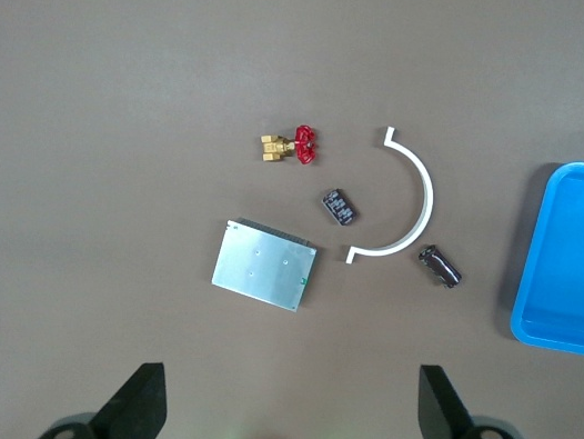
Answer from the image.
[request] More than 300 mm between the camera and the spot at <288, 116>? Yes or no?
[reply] Yes.
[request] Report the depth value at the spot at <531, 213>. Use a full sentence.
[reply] From the viewpoint of this photo, the spot at <531, 213> is 58.6 cm away.
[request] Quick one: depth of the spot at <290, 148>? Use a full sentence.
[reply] Looking through the camera, the spot at <290, 148> is about 59.4 cm away.
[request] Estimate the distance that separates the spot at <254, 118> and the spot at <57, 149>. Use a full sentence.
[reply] distance from the spot at <254, 118> to the spot at <57, 149> is roughly 30.3 cm
